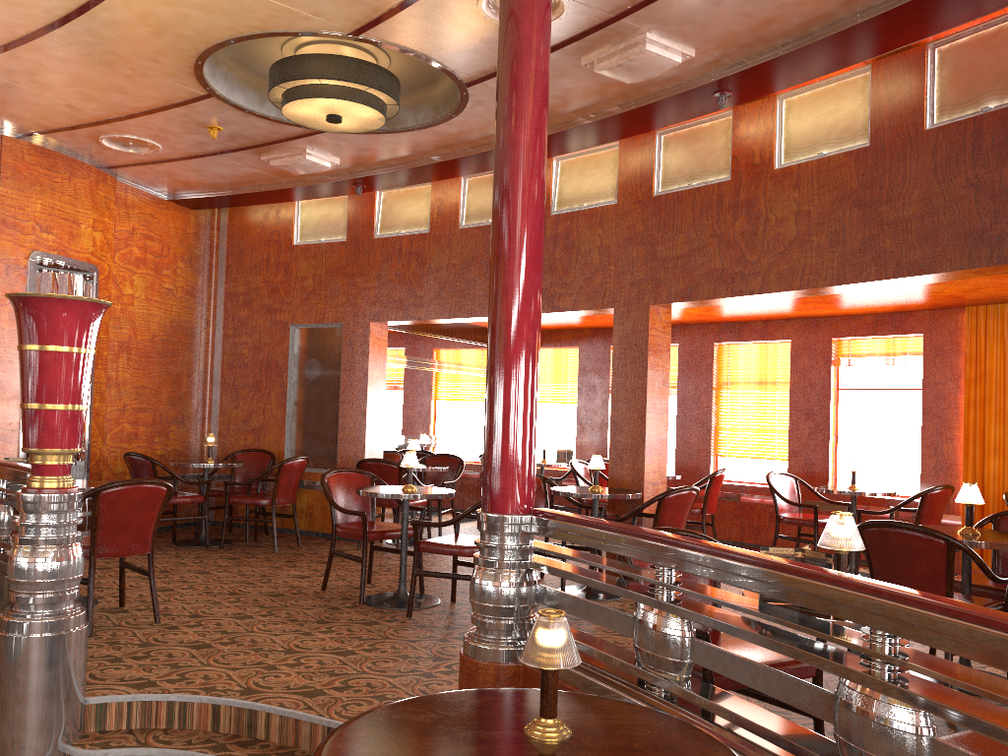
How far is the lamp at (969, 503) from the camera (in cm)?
430.0
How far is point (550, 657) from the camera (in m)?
1.75
